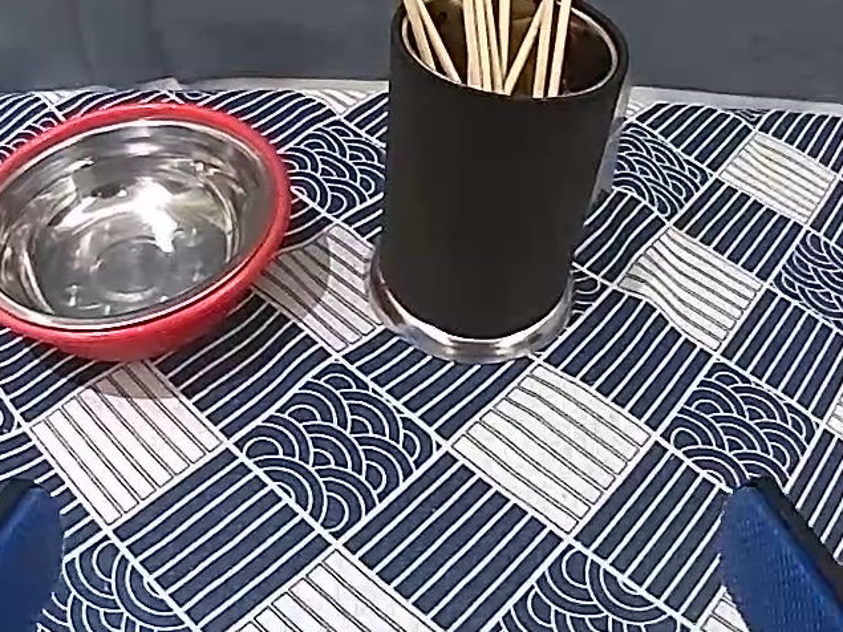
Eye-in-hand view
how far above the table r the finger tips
The tips are 23.0 centimeters up.
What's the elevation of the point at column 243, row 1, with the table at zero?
It's 7.1 centimeters up.
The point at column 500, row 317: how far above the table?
Its height is 2.3 centimeters.
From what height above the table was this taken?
It's 34.9 centimeters up.
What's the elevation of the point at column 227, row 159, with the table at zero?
It's 5.0 centimeters up.
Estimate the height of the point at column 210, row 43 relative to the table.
Its height is 3.7 centimeters.
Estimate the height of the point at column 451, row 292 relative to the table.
It's 3.9 centimeters up.
